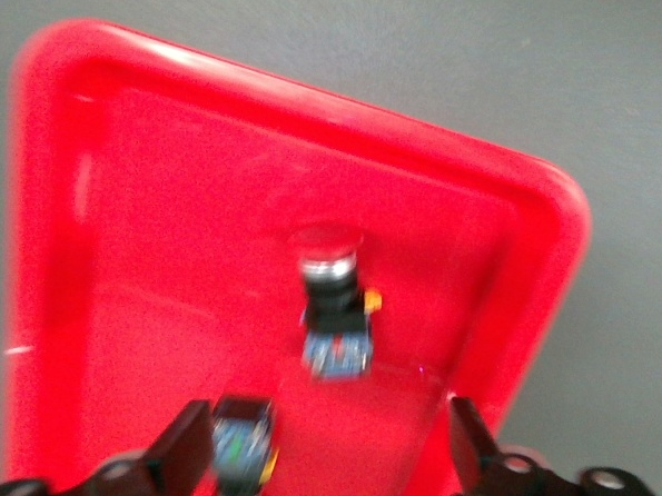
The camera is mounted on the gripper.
gripper lateral delta to the red tray seen at (169, 164): left: 8 centimetres
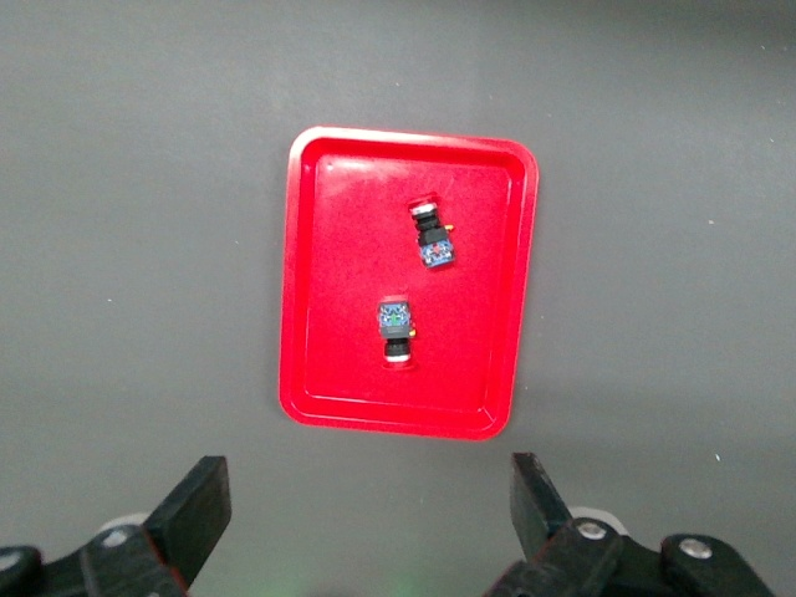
gripper lateral delta to the red tray seen at (352, 255): left: 5 centimetres
